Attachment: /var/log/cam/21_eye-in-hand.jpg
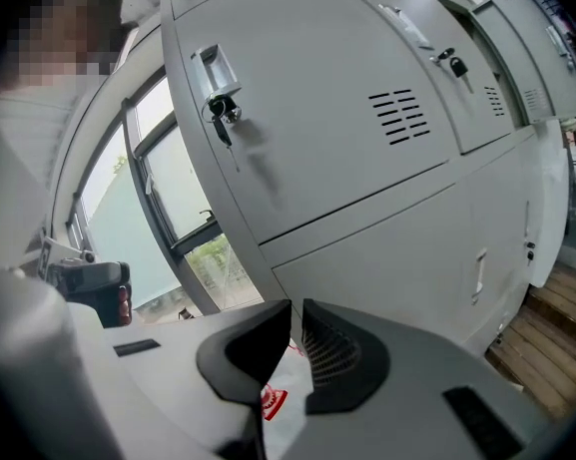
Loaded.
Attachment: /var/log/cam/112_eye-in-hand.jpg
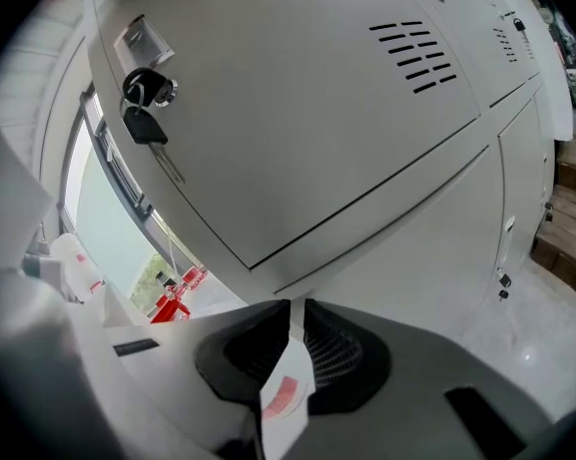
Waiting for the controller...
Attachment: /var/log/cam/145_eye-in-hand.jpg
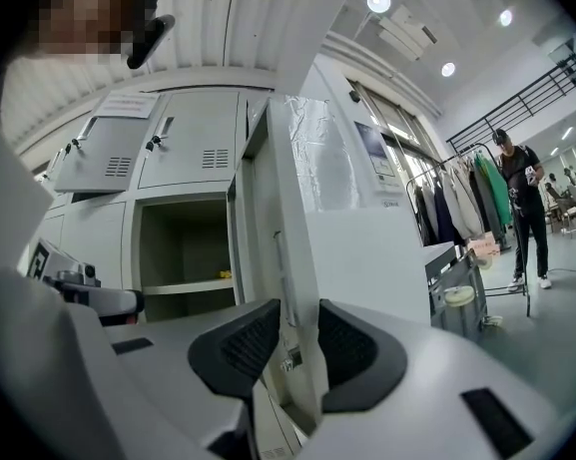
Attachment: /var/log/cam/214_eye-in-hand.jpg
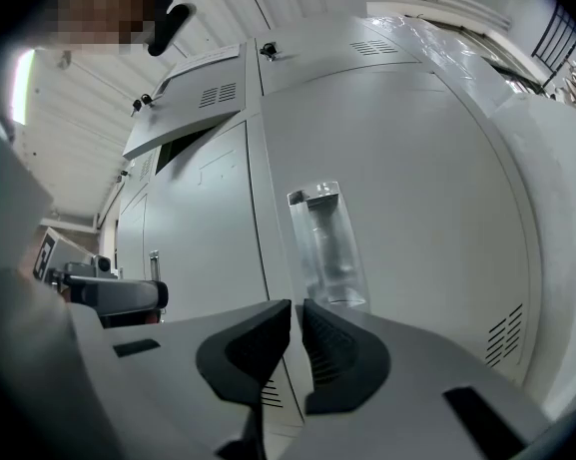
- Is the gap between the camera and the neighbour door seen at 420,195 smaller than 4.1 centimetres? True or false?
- false
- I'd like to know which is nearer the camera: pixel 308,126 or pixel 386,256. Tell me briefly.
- The closer one is pixel 386,256.
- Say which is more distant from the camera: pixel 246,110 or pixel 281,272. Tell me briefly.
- pixel 246,110
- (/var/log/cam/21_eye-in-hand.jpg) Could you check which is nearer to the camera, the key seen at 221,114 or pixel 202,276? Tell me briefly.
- Looks like the key seen at 221,114.
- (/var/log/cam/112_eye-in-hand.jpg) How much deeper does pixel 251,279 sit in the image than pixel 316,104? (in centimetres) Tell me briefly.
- Approximately 3.6 centimetres.
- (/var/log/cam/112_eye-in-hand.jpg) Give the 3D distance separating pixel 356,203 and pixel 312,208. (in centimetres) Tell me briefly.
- I'd say 3.4 centimetres.
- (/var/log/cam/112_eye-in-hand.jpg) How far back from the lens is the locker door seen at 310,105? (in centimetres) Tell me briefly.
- It's about 8.3 centimetres away.
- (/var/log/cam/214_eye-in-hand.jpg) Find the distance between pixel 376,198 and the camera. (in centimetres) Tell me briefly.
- The camera is 11.9 centimetres from pixel 376,198.
